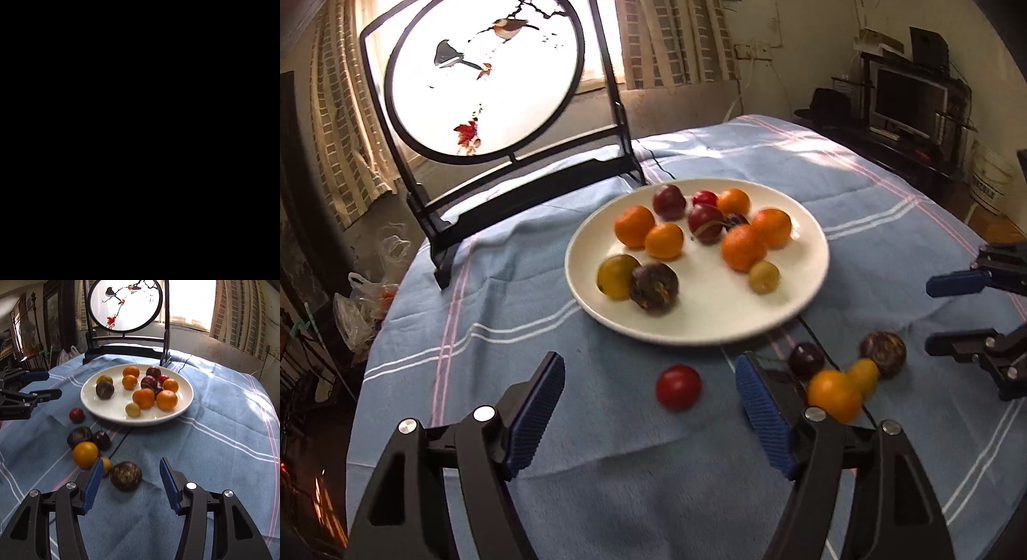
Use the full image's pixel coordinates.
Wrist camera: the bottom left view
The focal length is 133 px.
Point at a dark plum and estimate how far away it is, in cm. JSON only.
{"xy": [101, 440], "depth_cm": 20.0}
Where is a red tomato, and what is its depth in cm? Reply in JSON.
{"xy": [76, 415], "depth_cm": 24.7}
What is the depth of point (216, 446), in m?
0.20
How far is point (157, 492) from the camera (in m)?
0.15
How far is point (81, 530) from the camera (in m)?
0.12
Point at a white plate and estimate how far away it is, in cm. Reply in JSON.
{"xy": [183, 407], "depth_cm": 23.4}
